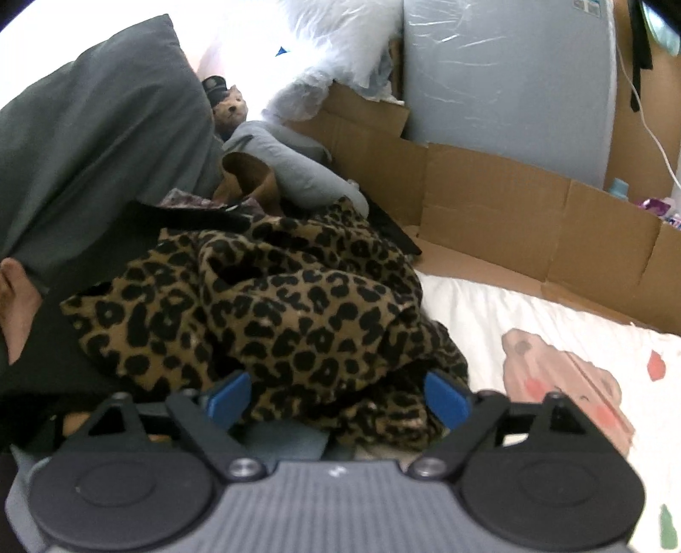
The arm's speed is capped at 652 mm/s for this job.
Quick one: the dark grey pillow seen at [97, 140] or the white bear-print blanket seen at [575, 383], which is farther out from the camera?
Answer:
Between the dark grey pillow seen at [97, 140] and the white bear-print blanket seen at [575, 383], the one that lies farther from the camera is the white bear-print blanket.
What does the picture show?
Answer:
A gripper faces a crumpled leopard-print cloth on a bed, with pillows, a small plush bear and cardboard behind it.
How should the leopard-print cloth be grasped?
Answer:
Pinch a raised fold and lift slowly.
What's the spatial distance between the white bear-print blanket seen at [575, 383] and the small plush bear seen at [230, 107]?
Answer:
The distance from the white bear-print blanket seen at [575, 383] to the small plush bear seen at [230, 107] is 742 mm.
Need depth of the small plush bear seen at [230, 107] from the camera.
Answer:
Measured from the camera, the small plush bear seen at [230, 107] is 498 mm away.
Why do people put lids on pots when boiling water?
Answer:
To trap heat so it boils faster.
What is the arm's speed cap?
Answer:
The arm's speed is capped at 652 mm/s.
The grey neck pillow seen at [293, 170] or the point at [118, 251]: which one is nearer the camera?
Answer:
Weighing the grey neck pillow seen at [293, 170] against the point at [118, 251] for camera distance, the nearer is the point at [118, 251].
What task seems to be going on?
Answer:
The gripper seems to be about to pick up the leopard-print cloth.
